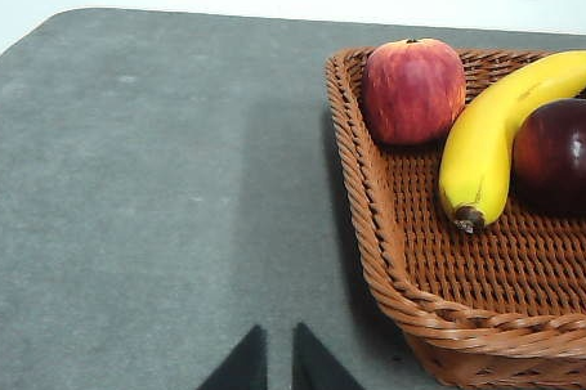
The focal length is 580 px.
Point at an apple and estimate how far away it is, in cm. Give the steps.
Position in the image: (412, 77)
Opposite edges: (413, 40), (413, 143)
Apparent span = 143 - 40 = 103 px
Real span ≈ 6.7 cm
Depth = focal length * real span / apparent span = 580 * 6.7 / 103 = 37.7 cm
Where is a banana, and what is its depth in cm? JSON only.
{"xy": [474, 169], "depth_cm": 32.6}
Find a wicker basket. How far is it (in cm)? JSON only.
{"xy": [537, 300], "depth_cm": 29.2}
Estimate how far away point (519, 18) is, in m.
0.716
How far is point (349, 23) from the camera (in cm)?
71.1
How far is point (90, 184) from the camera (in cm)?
37.7
